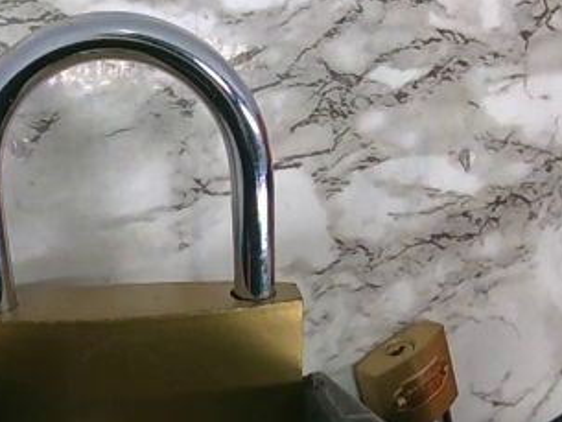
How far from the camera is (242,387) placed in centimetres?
13.2

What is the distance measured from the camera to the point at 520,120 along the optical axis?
0.244m

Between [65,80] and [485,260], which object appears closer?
[65,80]

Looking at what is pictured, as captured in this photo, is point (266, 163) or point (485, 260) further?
point (485, 260)

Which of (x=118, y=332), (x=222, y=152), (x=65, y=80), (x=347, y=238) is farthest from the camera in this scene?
(x=347, y=238)

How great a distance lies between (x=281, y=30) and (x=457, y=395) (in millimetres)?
133

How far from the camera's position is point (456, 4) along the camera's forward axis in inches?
8.67

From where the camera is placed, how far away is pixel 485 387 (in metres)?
0.251

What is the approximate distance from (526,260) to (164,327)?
0.165 meters

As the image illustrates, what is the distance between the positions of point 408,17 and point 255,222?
0.340ft

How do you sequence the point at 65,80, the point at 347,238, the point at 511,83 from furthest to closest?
the point at 511,83 > the point at 347,238 > the point at 65,80

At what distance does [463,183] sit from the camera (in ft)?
0.758

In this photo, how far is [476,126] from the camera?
0.231 meters

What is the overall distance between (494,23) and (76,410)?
0.170 metres

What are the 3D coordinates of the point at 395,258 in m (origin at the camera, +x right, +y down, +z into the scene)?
(0.032, 0.014, 0.217)

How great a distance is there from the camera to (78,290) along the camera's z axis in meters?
0.138

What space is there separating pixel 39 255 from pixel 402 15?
0.118 meters

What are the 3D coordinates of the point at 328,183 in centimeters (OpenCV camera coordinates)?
(1.2, -0.7, 19.8)

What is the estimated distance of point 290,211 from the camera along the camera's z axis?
19.1 centimetres

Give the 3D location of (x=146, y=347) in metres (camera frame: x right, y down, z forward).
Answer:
(-0.024, 0.024, 0.126)

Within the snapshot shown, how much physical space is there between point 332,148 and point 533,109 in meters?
0.083

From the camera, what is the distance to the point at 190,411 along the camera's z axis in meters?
0.131

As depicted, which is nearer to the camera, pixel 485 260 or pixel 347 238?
pixel 347 238
